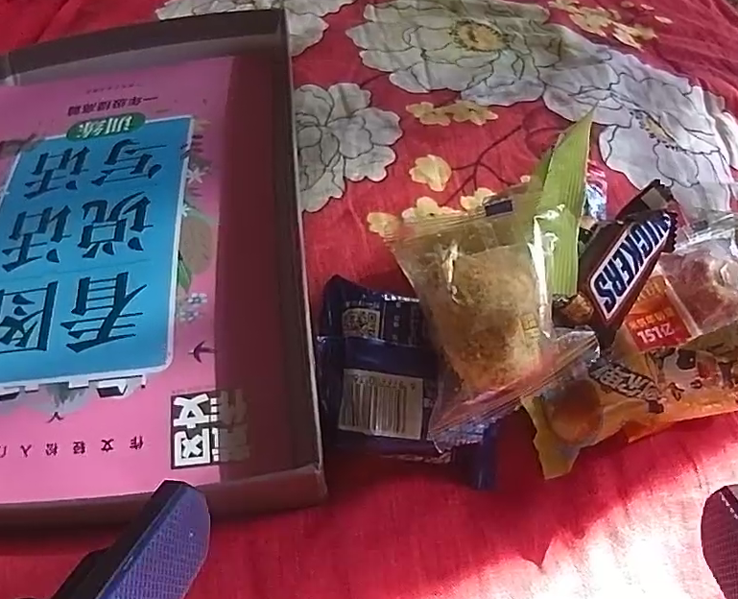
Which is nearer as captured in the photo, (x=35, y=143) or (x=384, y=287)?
(x=384, y=287)

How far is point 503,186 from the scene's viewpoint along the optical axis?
0.288 m

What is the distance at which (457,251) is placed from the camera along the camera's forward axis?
189mm

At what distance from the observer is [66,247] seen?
26.5 cm

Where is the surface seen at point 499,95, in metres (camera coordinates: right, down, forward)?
(0.074, -0.121, 0.330)

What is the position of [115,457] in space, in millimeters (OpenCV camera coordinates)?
(-98, 58, 207)

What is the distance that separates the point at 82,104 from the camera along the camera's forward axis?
1.091ft

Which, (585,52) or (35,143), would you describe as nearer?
(35,143)

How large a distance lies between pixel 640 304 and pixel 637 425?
0.053 meters

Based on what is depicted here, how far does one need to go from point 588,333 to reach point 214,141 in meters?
0.222

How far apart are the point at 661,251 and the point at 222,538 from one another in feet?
0.658

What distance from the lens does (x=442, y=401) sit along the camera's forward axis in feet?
0.625

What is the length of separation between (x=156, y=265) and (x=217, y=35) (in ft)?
0.601

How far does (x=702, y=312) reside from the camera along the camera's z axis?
0.229 m

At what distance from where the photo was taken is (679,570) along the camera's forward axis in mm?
185

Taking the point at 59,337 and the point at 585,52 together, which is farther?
the point at 585,52

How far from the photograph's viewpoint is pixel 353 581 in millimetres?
184

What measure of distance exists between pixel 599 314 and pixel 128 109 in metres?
0.291

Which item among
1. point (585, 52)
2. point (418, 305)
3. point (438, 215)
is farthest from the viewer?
point (585, 52)

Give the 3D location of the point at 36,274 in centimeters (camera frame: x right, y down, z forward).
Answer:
(-16.2, -1.3, 25.6)

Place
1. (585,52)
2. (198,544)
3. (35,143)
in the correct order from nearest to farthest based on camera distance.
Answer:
(198,544) → (35,143) → (585,52)

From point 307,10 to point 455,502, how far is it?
354 mm

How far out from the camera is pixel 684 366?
0.179 metres
